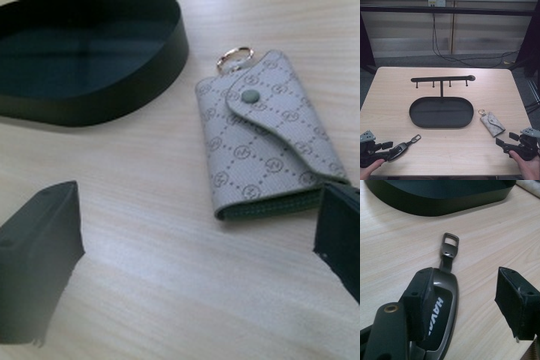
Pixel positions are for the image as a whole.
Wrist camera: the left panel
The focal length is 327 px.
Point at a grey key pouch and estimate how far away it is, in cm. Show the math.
Position in the image: (267, 135)
Endpoints: (205, 139), (320, 121)
Size in pixels = √((320 - 205)² + (139 - 121)²) = 116 px
Physical size ≈ 6.1 cm
Distance from the camera = focal length × physical size / size in pixels = 327 × 6.1 / 116 = 17.2 cm
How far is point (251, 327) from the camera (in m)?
0.140
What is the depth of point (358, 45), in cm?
22.7
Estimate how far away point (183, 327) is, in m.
0.147
